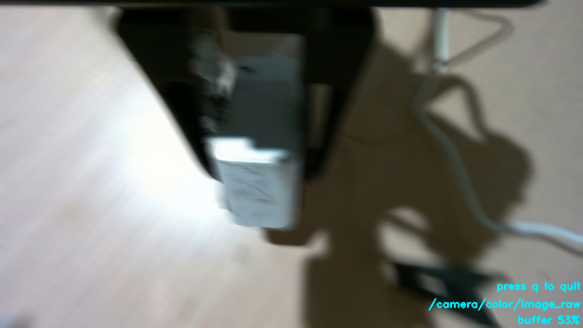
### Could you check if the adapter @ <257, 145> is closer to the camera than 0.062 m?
No.

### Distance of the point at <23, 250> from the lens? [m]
Around 0.160 m.

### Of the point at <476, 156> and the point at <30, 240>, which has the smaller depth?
The point at <30, 240>.

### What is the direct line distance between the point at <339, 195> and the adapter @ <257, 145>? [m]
Around 0.106 m.

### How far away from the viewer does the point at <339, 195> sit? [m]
Around 0.186 m.

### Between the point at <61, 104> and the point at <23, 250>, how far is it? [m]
Around 0.085 m.

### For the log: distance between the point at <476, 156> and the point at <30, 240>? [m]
Around 0.277 m.

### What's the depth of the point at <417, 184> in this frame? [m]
Around 0.192 m.

